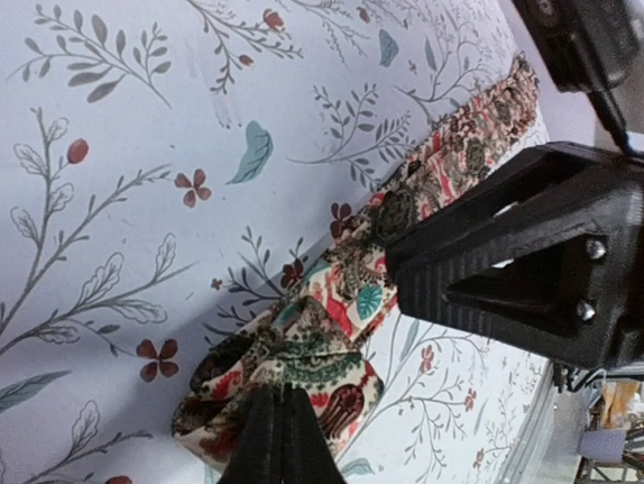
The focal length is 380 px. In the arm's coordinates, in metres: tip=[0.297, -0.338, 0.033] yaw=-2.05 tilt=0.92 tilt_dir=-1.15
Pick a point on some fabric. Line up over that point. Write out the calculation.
Fabric: pixel (303, 344)
Going straight down, the gripper lands at: (228, 384)
Gap right in the image: about 0.009 m
Gap up in the image: about 0.015 m
Image right, in the arm's axes = (cos(yaw), sin(yaw)) = (cos(-2.05), sin(-2.05)) = (-0.461, -0.887)
Image up, in the arm's axes = (-sin(yaw), cos(yaw)) = (0.887, -0.461)
Move = gap right * image right + gap up * image up = 0.009 * (-0.461, -0.887) + 0.015 * (0.887, -0.461) = (0.009, -0.015) m
Target = tip + move = (0.297, -0.338) + (0.009, -0.015) = (0.306, -0.353) m
Length of the move = sqrt(0.009^2 + (-0.015)^2) = 0.017 m
Lined up already (within 0.02 m)? 0.017 < 0.02, so yes
